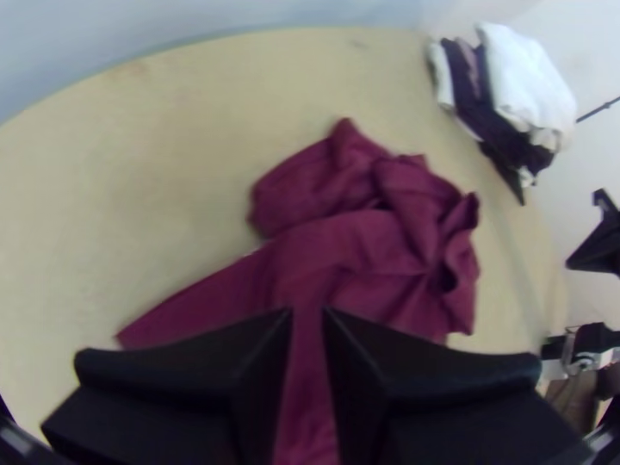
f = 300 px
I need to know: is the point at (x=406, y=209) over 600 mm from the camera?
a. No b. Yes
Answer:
a
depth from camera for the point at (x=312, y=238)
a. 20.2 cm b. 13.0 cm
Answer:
a
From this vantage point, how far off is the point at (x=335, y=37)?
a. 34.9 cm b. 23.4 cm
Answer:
a
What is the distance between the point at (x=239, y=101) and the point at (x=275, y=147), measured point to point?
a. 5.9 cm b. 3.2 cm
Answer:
a
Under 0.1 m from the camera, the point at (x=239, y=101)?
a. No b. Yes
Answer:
a
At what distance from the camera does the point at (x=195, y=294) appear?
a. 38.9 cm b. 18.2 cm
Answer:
b
